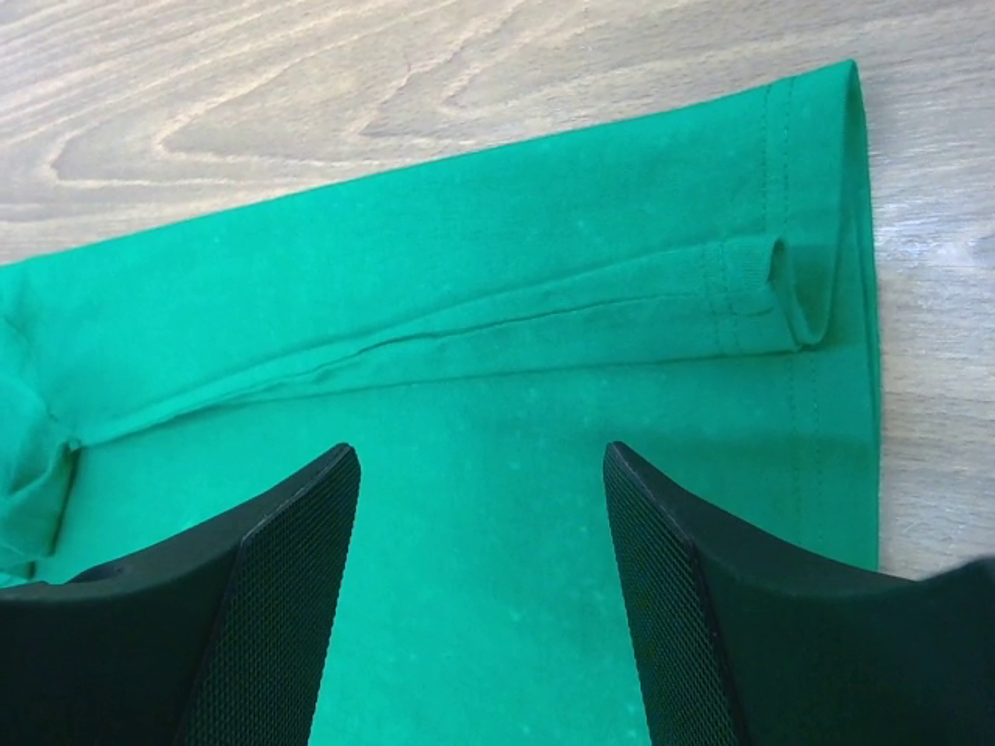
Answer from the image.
TCP to the hemmed t-shirt at pixel x=467, y=311 along tool axis (inches) ... 3.2
